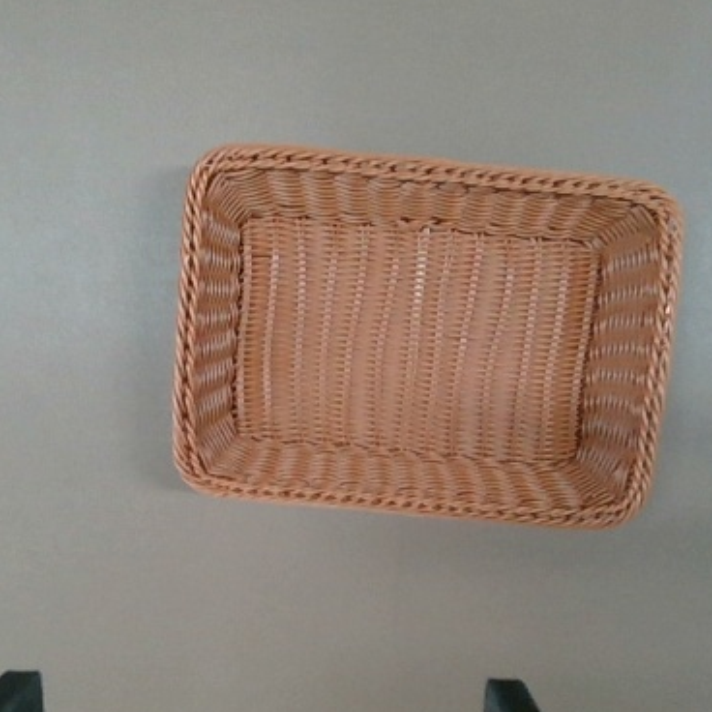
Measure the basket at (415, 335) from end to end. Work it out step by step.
Physical span ≈ 34.3 cm
Edge pixels: (181, 314), (668, 358)
Apparent span = sqrt((668 - 181)^2 + (358 - 314)^2) = 489 px
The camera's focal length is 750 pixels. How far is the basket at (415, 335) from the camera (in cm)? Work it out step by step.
Depth = focal length * physical span / apparent span = 750 * 34.3 / 489 = 52.6 cm
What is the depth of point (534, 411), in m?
0.59
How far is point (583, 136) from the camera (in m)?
0.56
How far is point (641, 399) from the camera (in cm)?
53.6
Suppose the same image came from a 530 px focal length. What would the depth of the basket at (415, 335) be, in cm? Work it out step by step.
Depth = focal length * physical span / apparent span = 530 * 34.3 / 489 = 37.2 cm
